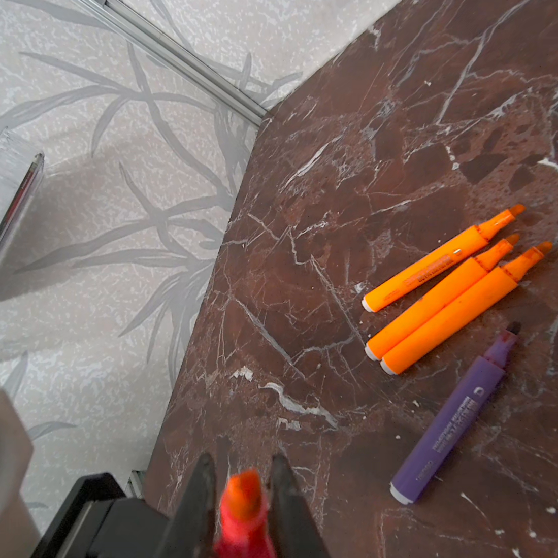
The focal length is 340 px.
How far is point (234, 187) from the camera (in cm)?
75.1
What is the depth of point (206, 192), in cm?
71.9
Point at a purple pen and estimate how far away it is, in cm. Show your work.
Pixel: (475, 388)
Edge pixels: (398, 501), (519, 324)
Size in pixels = √((519 − 398)² + (501 − 324)²) = 214 px
Actual size ≈ 12.3 cm
Distance = focal length × actual size / size in pixels = 340 × 12.3 / 214 = 19.5 cm
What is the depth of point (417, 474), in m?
0.21
